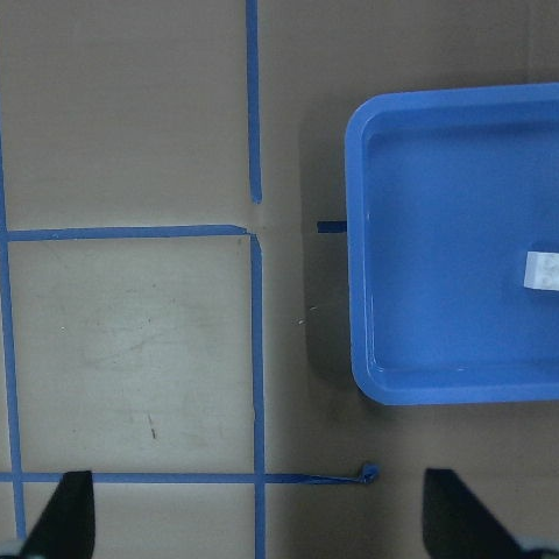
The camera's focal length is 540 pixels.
[request] Say whether the arm needs to shift left or right to align with the white block at column 549, row 270. Reply in plain English.
[reply] The answer is right.
[request] Tell me whether the jaws would still fall short of the white block at column 549, row 270 once pushed 20cm along their axis. Return a boolean.
[reply] True
[request] In the tool frame, what's the up-or-down component of the offset to the white block at column 549, row 270 from the tool axis? Round it. Reply in plain English.
[reply] A correction of 3cm up.
